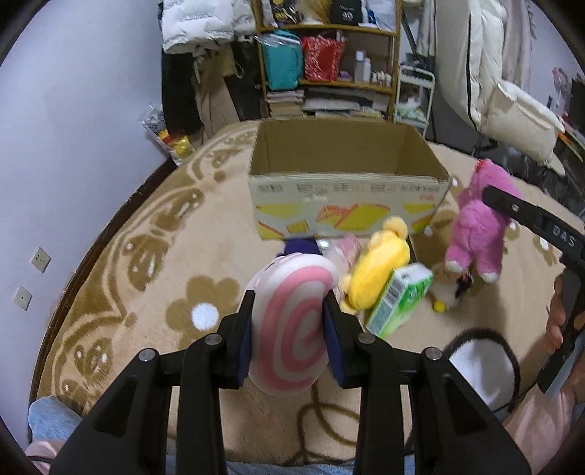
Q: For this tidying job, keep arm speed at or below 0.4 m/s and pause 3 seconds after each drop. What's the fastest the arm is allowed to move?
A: 0.4 m/s
Q: What's the depth of the spot at pixel <147, 98> in this frame (cm)?
A: 85.8 cm or so.
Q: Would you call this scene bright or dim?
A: Bright
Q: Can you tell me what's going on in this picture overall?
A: A black gripper holds a pale pinkish, rounded object above a brown and beige patterned floor covering. Beyond it, colourful soft-looking items lie in front of an open box, and a second black gripper on the right holds a bright pink-purple object. A shelf with bags on it stands at the back of the room.
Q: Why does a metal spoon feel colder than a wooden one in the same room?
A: Metal conducts heat away from your hand faster than wood does.
Q: How far does the camera sit from the spot at pixel <241, 198> (cm)?
A: 36.1 cm from the camera.
Q: distance from camera to the rug seen at <146, 263> (cm)?
A: Roughly 30.2 cm from the viewpoint.
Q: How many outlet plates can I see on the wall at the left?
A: Two plates
